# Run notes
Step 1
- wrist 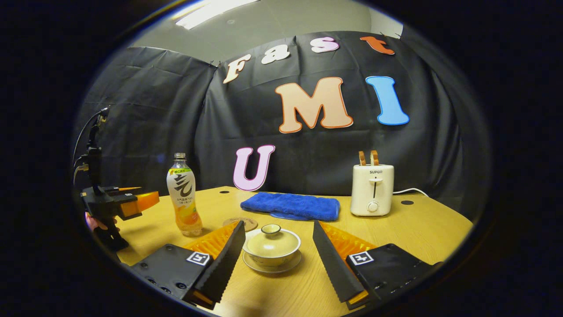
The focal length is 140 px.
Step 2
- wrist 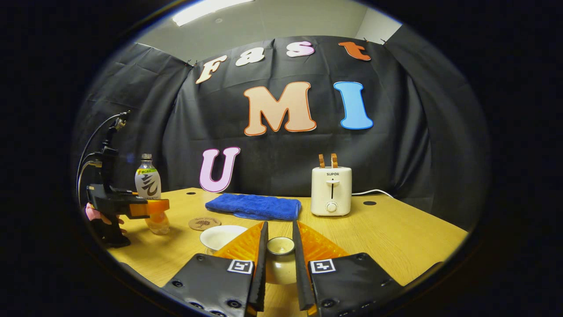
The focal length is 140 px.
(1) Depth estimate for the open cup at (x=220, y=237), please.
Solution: Roughly 197 millimeters.
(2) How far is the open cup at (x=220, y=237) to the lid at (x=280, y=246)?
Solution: Roughly 155 millimeters.
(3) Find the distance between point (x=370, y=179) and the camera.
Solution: Roughly 616 millimeters.
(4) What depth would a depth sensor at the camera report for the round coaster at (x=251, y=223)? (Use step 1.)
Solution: Roughly 364 millimeters.
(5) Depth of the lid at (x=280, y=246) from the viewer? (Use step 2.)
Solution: Roughly 106 millimeters.
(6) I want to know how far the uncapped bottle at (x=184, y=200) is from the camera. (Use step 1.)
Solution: Roughly 242 millimeters.
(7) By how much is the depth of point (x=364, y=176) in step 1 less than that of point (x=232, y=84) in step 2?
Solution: 454 millimeters.
